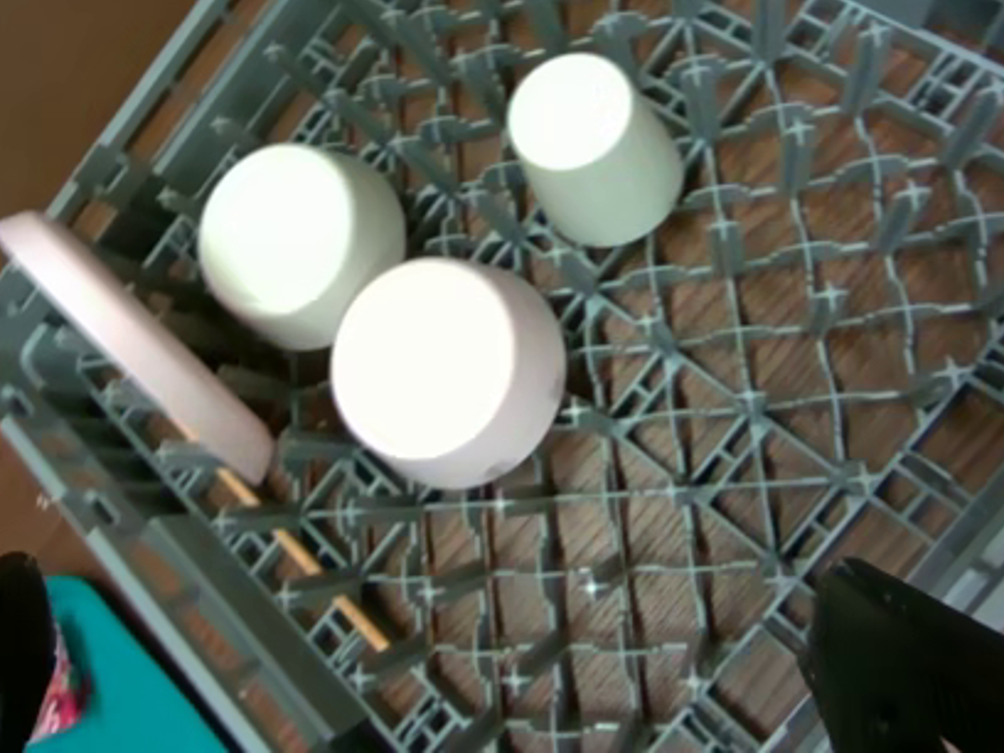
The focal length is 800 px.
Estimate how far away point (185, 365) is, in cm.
33.8
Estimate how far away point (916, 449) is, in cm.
37.2
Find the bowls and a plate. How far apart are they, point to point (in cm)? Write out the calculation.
Bowls: at (446, 367), depth ≈ 37.0 cm
Plate: at (129, 348), depth ≈ 32.5 cm
Offset across the image ≈ 13.1 cm
Depth offset = 37.0 - 32.5 = 4.5 cm
Distance = √(offset across the image² + depth offset²) = √(13.1² + 4.5²) = 13.9 cm
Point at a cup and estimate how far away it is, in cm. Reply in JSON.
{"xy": [596, 146], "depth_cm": 34.7}
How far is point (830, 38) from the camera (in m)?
0.41
